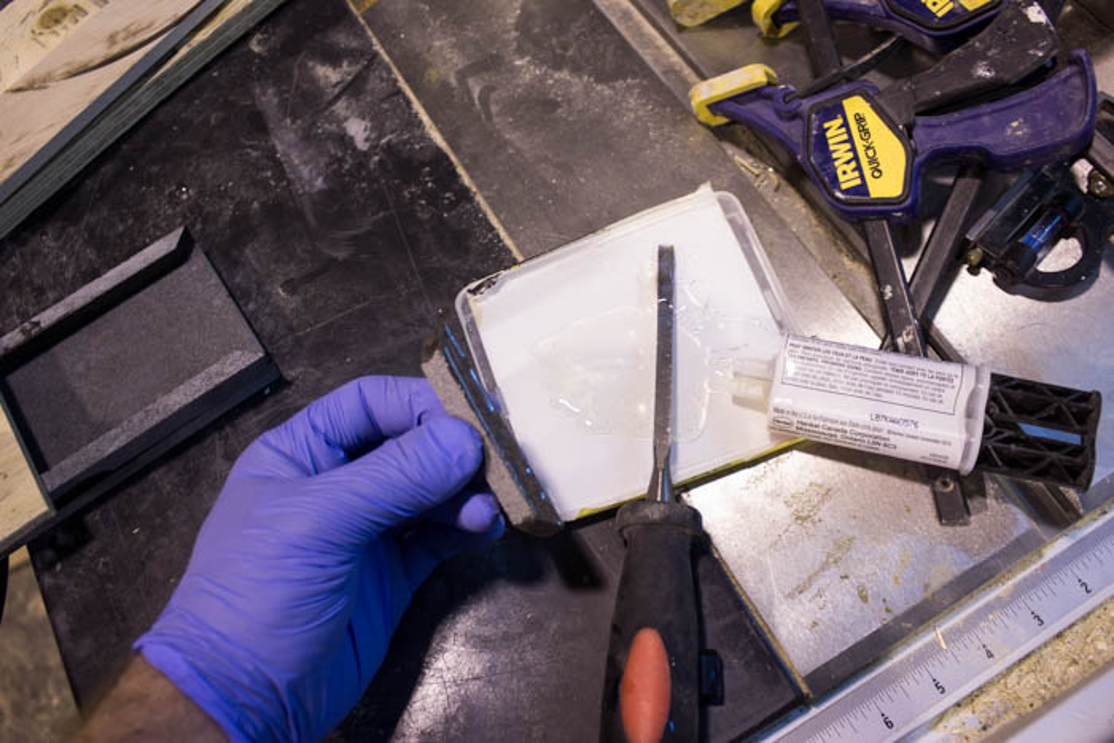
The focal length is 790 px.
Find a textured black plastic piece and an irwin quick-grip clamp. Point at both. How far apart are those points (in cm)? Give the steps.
Textured black plastic piece: at (1038, 447), depth ≈ 28.2 cm
Irwin quick-grip clamp: at (896, 140), depth ≈ 32.0 cm
Gap in the image plane ≈ 12.5 cm
Depth gap = 32.0 − 28.2 = 3.8 cm
Total distance = √(gap in the image plane² + depth gap²) = √(12.5² + 3.8²) = 13.1 cm
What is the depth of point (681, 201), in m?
0.35
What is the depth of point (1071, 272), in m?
0.32
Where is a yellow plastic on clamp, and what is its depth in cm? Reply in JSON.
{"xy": [728, 89], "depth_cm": 34.2}
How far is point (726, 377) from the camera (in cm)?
33.2
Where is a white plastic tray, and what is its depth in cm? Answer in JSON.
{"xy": [610, 339], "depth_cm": 34.3}
